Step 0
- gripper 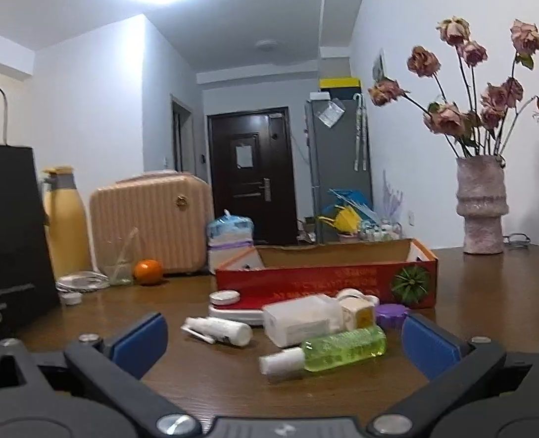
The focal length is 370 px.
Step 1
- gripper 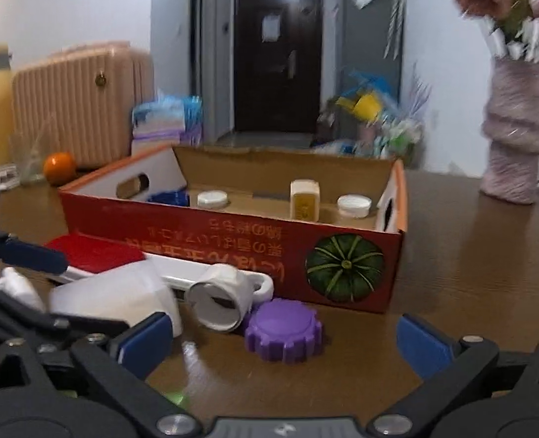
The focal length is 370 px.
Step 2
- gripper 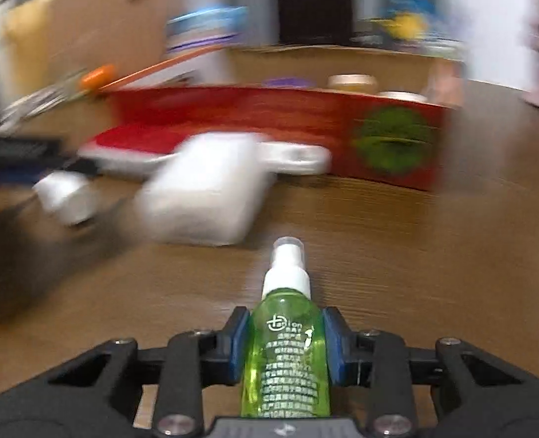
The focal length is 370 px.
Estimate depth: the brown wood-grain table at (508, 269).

7.4 inches.

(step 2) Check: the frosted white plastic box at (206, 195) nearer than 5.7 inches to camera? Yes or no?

No.

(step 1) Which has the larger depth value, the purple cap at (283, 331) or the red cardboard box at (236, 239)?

The red cardboard box.

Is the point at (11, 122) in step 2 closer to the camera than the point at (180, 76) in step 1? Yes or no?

Yes.

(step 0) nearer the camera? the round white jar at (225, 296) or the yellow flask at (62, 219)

The round white jar.

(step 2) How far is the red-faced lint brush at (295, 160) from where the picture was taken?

10.7 inches.

